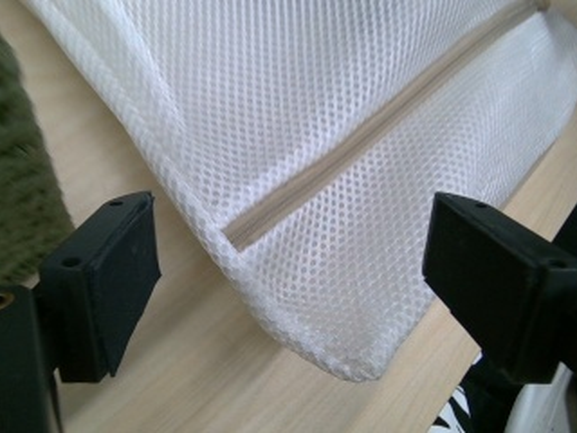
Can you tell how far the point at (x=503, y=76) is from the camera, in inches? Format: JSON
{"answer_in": 11.8}
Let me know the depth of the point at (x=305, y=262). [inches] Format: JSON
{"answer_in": 7.8}
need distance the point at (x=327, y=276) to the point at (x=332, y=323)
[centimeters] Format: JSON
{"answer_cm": 2.4}
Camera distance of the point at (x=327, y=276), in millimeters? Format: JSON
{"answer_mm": 200}
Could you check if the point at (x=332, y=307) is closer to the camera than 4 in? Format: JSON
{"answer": false}
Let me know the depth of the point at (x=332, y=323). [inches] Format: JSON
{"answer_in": 7.4}
